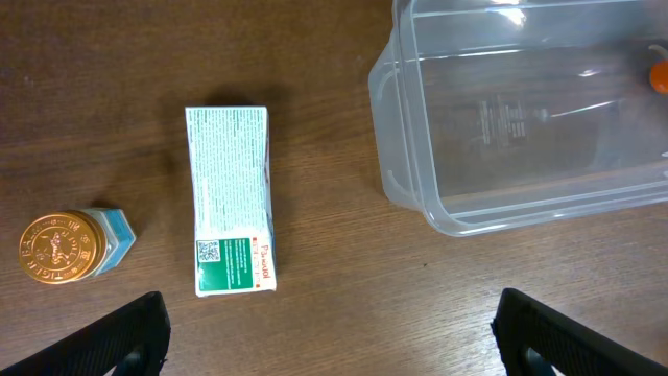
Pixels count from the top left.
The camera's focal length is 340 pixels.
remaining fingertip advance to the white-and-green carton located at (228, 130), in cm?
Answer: Roughly 13.7 cm.
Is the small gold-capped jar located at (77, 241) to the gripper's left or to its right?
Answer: Easy: left.
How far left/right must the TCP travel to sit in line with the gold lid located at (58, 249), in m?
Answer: Probably 0.146 m left.
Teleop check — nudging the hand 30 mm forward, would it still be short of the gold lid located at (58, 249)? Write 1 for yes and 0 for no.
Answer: 1
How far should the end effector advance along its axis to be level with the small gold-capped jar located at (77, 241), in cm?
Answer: 7.8 cm more.
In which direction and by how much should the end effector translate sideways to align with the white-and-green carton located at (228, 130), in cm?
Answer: Just about 6.7 cm left.
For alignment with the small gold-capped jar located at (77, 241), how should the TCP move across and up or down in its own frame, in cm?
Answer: Go 13.7 cm left and 3.2 cm down.
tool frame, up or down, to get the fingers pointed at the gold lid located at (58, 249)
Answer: It's down.
